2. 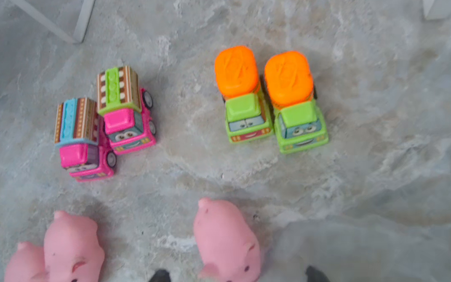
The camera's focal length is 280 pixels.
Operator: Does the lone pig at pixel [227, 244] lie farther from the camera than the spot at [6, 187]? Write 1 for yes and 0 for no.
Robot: 0
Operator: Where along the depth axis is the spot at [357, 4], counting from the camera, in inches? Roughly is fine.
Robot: 8 inches.
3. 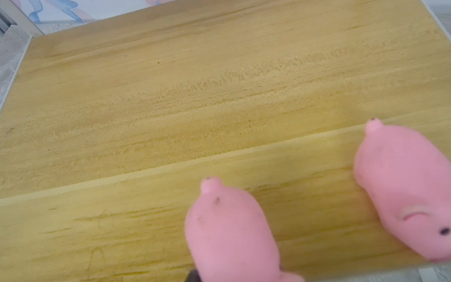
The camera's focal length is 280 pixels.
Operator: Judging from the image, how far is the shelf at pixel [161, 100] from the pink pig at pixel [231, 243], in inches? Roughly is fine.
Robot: 4 inches.
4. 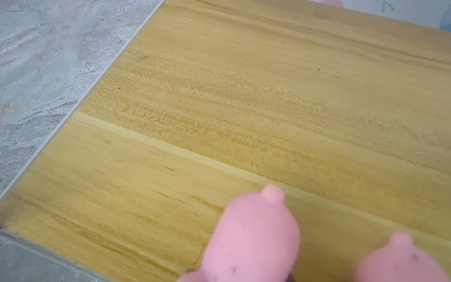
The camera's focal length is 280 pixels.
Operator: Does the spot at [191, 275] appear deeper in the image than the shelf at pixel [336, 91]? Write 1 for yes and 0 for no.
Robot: 0
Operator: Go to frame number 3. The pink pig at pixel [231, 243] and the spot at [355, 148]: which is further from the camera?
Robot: The spot at [355, 148].
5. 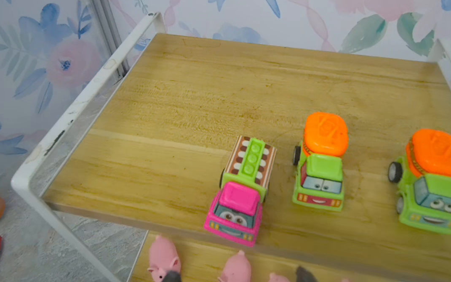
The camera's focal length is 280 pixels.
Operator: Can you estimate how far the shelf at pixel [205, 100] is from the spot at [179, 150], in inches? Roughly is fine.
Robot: 2 inches.
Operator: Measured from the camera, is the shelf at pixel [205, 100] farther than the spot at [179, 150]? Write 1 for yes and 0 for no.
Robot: 1
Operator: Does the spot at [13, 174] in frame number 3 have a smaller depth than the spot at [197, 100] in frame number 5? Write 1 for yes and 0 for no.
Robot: 1
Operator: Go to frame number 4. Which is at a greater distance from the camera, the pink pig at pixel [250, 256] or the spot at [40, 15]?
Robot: The spot at [40, 15].
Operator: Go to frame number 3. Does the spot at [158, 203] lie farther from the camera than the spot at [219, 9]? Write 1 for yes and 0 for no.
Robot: 0
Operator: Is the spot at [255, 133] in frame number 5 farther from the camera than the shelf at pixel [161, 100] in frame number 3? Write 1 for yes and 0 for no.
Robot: 1
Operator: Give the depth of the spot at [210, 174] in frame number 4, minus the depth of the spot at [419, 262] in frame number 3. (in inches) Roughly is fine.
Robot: 1 inch.
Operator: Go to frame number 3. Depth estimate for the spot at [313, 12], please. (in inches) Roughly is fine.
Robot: 7 inches.
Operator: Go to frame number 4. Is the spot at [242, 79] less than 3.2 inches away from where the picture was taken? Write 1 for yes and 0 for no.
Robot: 0
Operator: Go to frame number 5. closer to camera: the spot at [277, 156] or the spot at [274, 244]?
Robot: The spot at [274, 244].
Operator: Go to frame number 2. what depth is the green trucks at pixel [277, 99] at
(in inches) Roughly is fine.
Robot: 6 inches.
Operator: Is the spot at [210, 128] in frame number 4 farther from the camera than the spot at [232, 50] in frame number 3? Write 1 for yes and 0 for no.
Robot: 0
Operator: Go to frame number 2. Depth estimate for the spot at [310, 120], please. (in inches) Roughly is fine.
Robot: 6 inches.
